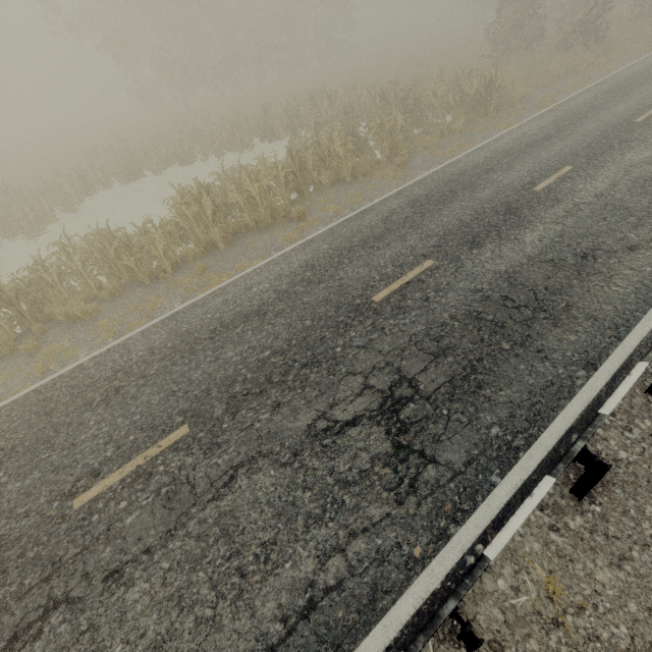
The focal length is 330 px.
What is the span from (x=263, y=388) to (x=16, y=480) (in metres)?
4.07

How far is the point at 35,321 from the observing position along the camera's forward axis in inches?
354

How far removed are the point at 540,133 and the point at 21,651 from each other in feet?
55.8

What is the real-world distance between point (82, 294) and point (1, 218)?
1122cm

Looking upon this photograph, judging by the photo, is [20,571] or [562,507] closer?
[562,507]

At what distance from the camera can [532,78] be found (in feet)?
56.6

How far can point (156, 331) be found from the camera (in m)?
7.44

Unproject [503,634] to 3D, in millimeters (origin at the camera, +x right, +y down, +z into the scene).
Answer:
(1709, 2963, 3135)

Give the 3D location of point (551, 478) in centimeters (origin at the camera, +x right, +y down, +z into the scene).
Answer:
(220, 148, 317)

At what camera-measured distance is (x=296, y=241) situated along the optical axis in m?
9.62

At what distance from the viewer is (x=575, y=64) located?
57.4 ft

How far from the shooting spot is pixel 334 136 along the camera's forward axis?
11805 mm

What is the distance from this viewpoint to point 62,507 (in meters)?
4.64

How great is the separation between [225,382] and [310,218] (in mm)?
6779

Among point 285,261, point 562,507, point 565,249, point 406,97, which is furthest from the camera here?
point 406,97

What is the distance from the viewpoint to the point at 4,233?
1593 centimetres

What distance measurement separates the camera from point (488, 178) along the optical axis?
31.8ft

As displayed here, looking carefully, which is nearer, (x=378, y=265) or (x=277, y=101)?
(x=378, y=265)

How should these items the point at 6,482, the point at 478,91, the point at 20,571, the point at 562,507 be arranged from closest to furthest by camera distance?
1. the point at 562,507
2. the point at 20,571
3. the point at 6,482
4. the point at 478,91

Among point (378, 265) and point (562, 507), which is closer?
point (562, 507)
